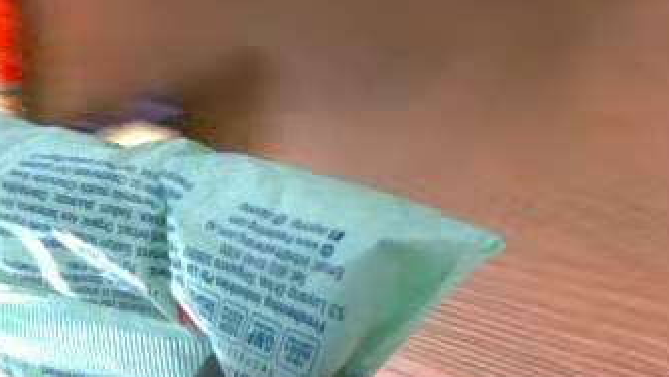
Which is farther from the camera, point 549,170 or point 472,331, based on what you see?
point 472,331

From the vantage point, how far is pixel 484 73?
0.19m

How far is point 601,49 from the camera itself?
0.17 m

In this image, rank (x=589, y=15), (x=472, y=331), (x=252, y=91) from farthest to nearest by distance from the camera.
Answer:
(x=252, y=91)
(x=472, y=331)
(x=589, y=15)

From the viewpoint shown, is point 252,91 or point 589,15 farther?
point 252,91

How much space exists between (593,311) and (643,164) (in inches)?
1.65

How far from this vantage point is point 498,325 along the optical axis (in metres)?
0.20

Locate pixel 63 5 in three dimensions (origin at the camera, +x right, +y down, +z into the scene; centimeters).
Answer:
(-14.8, -10.0, 33.9)

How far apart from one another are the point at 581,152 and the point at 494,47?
38 millimetres

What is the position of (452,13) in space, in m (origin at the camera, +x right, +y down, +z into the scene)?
(0.035, -0.052, 0.196)

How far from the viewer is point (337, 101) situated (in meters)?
0.23

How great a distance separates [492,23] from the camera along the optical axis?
0.620 ft

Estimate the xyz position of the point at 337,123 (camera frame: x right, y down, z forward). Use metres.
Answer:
(0.001, -0.023, 0.231)

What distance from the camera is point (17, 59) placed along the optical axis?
13.74 inches

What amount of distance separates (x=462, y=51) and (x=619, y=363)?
95mm

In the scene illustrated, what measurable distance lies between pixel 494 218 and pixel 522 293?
0.074 feet

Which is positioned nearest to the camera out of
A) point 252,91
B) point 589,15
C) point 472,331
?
point 589,15

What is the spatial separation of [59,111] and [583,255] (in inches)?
11.30

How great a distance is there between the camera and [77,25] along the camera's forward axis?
13.10 inches

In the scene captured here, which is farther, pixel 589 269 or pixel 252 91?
pixel 252 91

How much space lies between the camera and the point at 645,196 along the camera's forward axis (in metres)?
0.17

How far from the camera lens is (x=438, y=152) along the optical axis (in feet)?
0.68

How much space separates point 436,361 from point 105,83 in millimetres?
211
